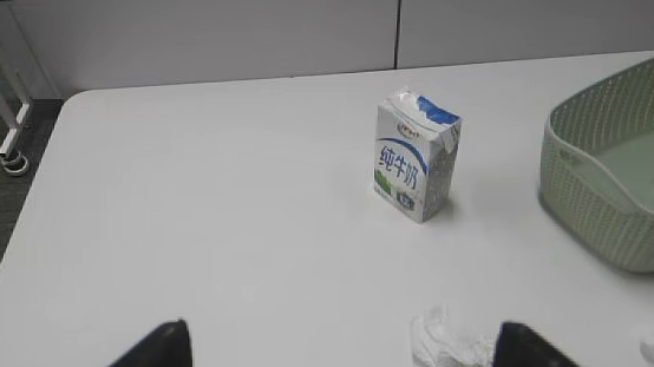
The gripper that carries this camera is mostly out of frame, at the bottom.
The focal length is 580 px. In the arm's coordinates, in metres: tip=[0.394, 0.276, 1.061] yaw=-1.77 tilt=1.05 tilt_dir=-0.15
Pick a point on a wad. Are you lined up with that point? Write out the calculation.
Wad: at (450, 352)
Spot straight below the gripper: below the image
Gap right in the image ≈ 0.061 m
Gap up in the image ≈ 0.124 m
Image right, in the arm's axes = (cos(yaw), sin(yaw)) = (cos(-1.77), sin(-1.77)) = (-0.198, -0.980)
Image up, in the arm's axes = (-sin(yaw), cos(yaw)) = (0.980, -0.198)
Move = gap right * image right + gap up * image up = 0.061 * (-0.198, -0.980) + 0.124 * (0.980, -0.198) = (0.109, -0.084) m
Goal = tip + move = (0.394, 0.276) + (0.109, -0.084) = (0.503, 0.192) m
Length of the move = sqrt(0.109^2 + (-0.084)^2) = 0.138 m
Lined up (within 0.02 m)? 0.138 >= 0.02, so no
